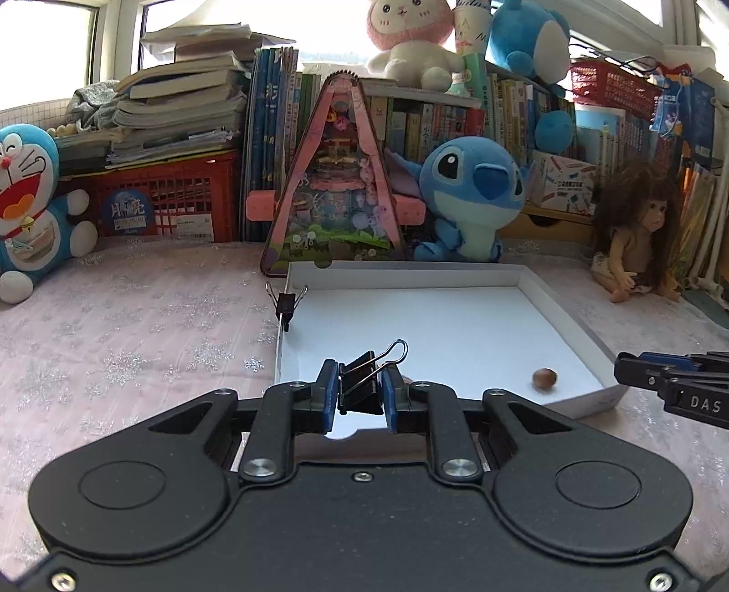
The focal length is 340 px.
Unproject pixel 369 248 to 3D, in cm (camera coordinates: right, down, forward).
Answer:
(0.8, -4.7, 41.8)

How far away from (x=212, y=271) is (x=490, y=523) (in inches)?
16.38

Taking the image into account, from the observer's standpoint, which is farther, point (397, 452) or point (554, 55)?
point (554, 55)

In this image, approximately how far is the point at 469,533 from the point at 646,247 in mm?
626

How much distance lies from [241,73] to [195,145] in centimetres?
12.2

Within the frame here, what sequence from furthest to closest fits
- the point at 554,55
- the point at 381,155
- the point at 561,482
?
the point at 554,55 → the point at 381,155 → the point at 561,482

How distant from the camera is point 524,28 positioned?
40.1 cm

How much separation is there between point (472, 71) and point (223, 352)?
1.771ft

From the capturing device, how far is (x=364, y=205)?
1.300 feet

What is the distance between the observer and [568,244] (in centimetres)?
52.7

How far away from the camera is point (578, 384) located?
267 mm

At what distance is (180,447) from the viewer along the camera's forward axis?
0.197 feet

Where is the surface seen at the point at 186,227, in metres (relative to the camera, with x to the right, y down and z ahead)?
(-0.263, -0.090, 0.456)

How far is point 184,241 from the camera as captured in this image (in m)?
0.445

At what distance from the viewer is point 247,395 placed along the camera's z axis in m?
0.238

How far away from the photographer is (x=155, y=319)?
0.301 m

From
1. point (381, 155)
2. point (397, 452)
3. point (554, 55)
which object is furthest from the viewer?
point (554, 55)

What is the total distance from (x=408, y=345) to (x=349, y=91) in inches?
10.46

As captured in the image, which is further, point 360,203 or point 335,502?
point 360,203

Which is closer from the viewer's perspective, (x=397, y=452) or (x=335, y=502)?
(x=335, y=502)

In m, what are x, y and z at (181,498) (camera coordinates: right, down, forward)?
(-0.032, 0.038, 0.045)

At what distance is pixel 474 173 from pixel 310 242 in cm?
21.5

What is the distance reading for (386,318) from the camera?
345mm
